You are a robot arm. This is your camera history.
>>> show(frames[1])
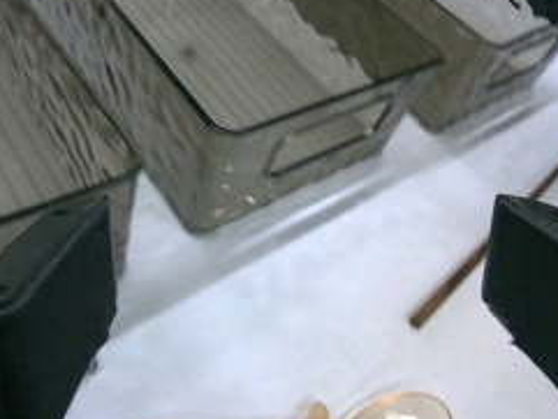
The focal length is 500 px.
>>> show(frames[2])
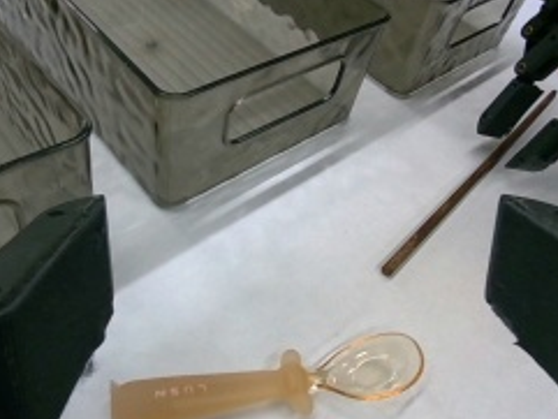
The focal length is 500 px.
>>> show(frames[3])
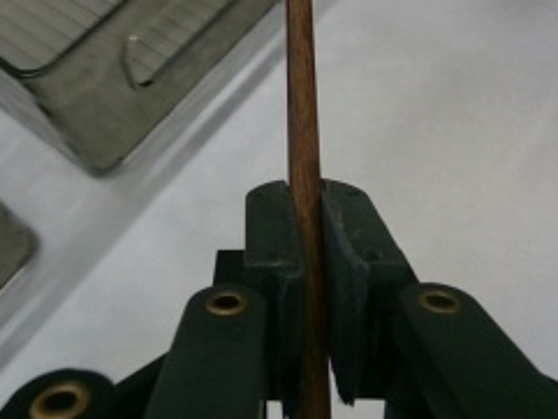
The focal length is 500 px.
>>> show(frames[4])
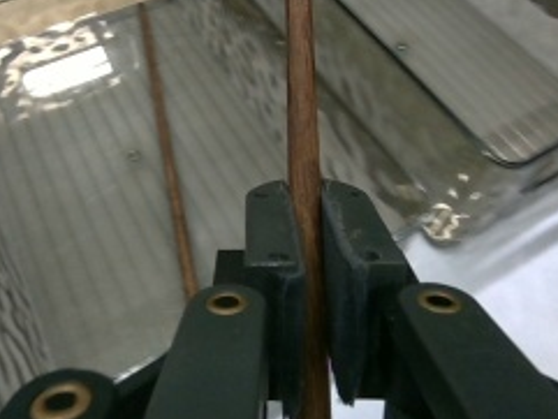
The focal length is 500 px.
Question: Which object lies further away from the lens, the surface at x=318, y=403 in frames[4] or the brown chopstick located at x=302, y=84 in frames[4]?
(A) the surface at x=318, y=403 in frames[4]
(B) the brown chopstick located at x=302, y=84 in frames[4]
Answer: B

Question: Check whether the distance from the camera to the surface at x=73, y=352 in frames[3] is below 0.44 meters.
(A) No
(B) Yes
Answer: B

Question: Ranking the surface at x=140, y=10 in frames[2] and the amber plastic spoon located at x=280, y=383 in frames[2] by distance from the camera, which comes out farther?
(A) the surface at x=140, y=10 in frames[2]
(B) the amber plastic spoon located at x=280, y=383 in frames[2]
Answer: A

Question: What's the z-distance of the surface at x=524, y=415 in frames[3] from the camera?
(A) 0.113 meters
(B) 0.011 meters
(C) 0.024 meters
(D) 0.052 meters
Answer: D

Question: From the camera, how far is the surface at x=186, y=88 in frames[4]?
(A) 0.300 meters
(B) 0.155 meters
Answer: A

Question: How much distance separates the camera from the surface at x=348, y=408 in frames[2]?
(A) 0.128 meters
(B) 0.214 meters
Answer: B

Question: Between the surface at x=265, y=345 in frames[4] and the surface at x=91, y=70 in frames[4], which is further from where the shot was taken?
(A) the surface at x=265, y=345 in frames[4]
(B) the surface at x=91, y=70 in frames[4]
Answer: B

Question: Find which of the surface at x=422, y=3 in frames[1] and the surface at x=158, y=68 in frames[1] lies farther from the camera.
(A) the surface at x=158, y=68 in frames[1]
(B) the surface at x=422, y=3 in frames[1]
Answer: B

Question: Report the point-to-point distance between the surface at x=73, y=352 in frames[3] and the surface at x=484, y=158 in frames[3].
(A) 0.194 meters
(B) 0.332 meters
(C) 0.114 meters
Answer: A

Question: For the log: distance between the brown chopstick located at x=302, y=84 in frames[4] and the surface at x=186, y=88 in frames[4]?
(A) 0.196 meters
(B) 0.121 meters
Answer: A

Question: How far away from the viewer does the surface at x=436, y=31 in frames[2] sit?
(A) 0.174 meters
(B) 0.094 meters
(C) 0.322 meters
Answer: C

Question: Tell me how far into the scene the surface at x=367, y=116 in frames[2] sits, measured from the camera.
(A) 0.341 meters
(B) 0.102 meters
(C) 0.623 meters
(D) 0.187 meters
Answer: A

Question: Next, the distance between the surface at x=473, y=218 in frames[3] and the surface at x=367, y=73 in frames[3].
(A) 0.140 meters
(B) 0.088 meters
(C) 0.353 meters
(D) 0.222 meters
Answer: B

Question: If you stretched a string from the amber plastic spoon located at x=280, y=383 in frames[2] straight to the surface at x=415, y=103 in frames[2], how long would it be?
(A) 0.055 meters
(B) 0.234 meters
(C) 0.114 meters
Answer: B

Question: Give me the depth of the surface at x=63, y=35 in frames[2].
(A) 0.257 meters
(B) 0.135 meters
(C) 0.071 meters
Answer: A

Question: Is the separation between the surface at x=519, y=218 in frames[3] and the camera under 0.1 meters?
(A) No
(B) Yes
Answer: A

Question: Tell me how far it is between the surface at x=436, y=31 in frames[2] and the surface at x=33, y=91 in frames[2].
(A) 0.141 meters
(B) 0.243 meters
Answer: B

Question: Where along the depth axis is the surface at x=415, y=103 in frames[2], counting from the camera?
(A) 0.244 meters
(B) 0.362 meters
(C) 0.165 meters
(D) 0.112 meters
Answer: B

